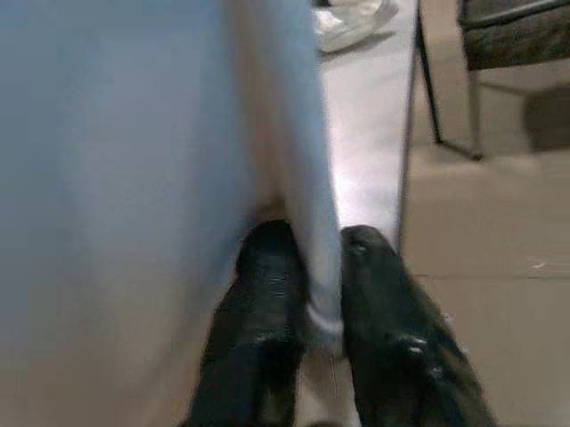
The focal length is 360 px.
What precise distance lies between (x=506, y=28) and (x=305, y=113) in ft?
3.454

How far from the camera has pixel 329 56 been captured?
41.7 cm

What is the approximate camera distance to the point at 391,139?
0.905ft

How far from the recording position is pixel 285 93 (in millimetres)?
62

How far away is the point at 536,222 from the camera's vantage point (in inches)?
36.06

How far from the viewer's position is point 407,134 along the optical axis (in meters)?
0.278

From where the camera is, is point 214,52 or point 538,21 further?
point 538,21

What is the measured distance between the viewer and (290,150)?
0.065 m

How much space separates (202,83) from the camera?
0.075m

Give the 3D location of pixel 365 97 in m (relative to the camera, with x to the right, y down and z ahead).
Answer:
(0.072, -0.108, 0.330)

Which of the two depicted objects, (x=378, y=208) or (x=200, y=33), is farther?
(x=378, y=208)

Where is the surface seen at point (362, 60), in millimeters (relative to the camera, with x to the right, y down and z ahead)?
(80, -165, 381)

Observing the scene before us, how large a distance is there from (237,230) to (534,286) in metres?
0.961

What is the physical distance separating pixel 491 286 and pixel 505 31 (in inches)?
24.36

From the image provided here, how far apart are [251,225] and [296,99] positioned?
0.036 m

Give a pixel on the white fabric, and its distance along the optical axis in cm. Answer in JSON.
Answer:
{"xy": [312, 223], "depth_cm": 6.9}

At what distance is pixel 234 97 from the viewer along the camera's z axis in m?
0.075

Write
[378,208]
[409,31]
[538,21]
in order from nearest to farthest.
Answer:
[378,208] < [409,31] < [538,21]
